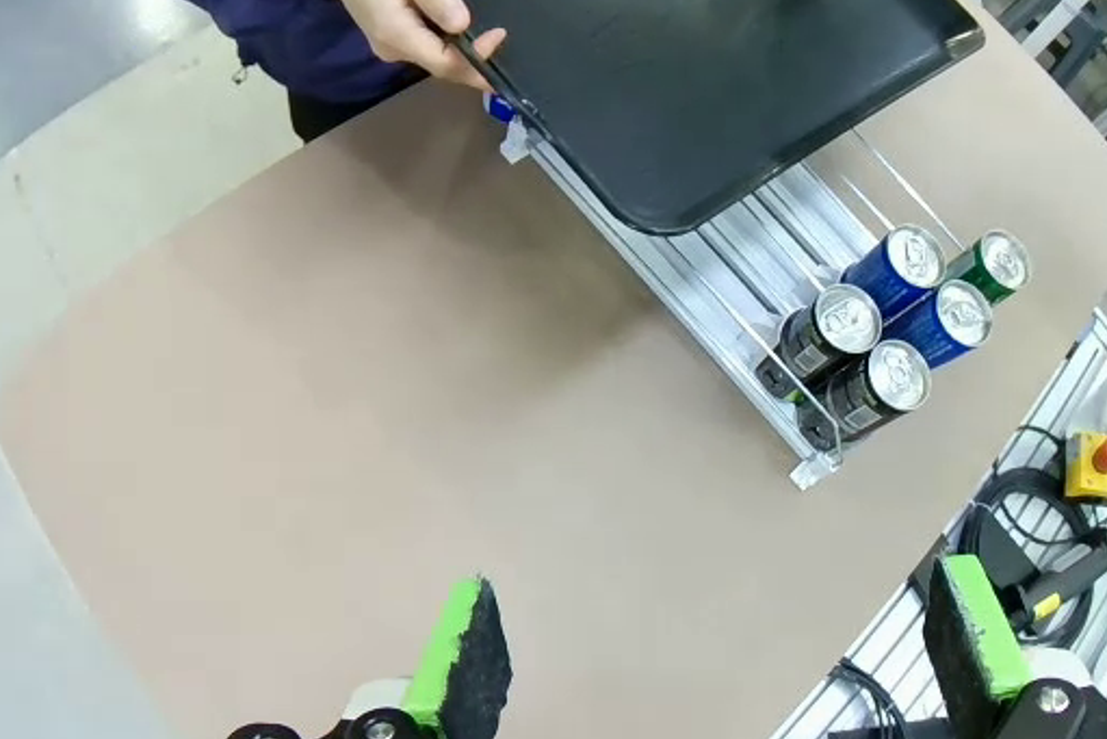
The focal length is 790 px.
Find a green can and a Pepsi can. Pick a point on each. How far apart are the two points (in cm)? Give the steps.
Green can: pixel (995, 265), depth ≈ 56.9 cm
Pepsi can: pixel (952, 323), depth ≈ 53.8 cm
Offset across the image ≈ 7.0 cm
Depth offset = 56.9 - 53.8 = 3.1 cm
Straight-line distance = √(offset across the image² + depth offset²) = √(7.0² + 3.1²) = 7.7 cm
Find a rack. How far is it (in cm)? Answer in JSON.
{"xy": [759, 261], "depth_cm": 67.1}
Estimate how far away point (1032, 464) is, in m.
0.879
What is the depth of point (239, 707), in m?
0.444
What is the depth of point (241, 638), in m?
0.461
